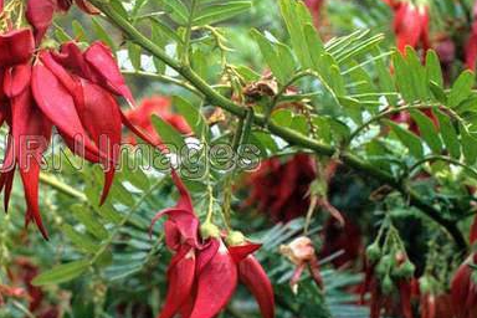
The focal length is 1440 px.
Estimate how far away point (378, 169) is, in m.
0.602
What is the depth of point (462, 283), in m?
0.600
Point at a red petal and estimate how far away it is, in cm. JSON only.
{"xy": [30, 148], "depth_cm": 47.2}
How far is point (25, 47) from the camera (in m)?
0.470
